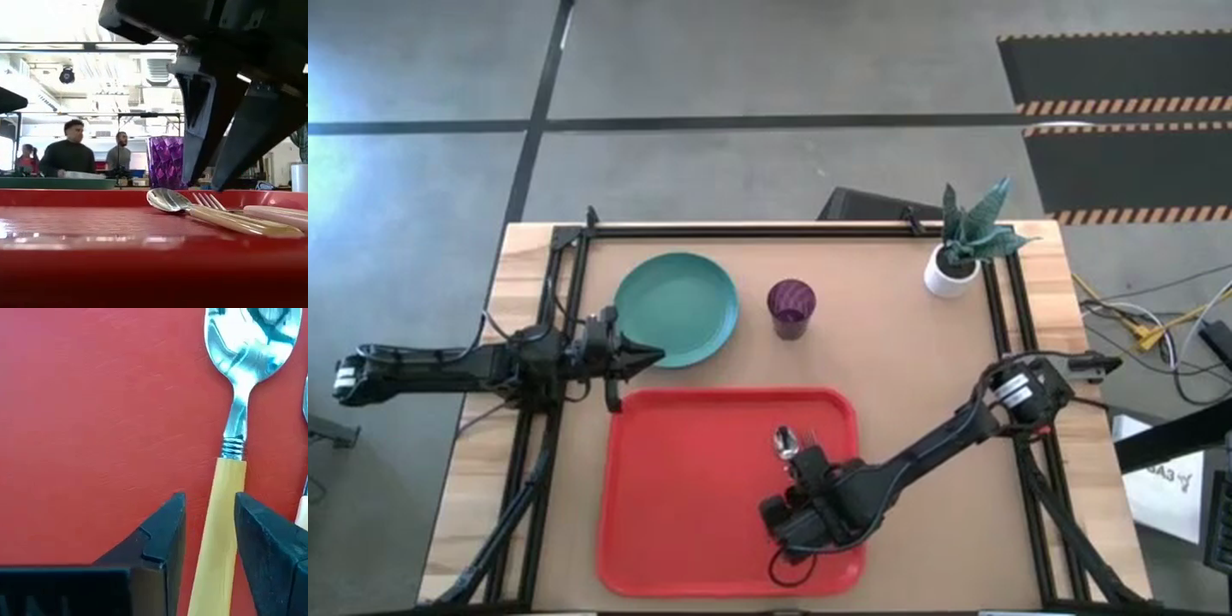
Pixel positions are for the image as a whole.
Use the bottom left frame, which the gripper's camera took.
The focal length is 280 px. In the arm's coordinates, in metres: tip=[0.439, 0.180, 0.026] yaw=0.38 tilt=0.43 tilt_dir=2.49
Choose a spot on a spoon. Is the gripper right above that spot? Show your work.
Spoon: pixel (247, 359)
Spot straight below the gripper: (224, 503)
Gap right in the image ~ 0.011 m
Gap up in the image ~ 0.067 m
Image right, in the arm's axes = (cos(yaw), sin(yaw)) = (cos(0.38), sin(0.38)) = (0.929, 0.371)
Image up, in the arm's axes = (-sin(yaw), cos(yaw)) = (-0.371, 0.929)
Move = gap right * image right + gap up * image up = 0.011 * (0.929, 0.371) + 0.067 * (-0.371, 0.929) = (-0.015, 0.066) m
Goal = tip + move = (0.439, 0.180) + (-0.015, 0.066) = (0.424, 0.246) m
Length of the move = sqrt((-0.015)**2 + 0.066**2) = 0.068 m
Lined up (within 0.02 m)? 0.068 >= 0.02, so no
